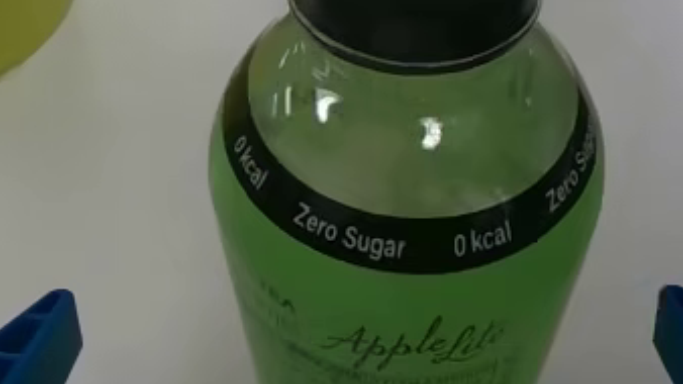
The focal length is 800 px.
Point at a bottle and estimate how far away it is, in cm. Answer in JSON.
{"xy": [405, 199], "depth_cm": 10.1}
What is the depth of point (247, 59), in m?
0.119
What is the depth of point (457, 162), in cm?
10.2
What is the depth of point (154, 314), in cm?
27.0
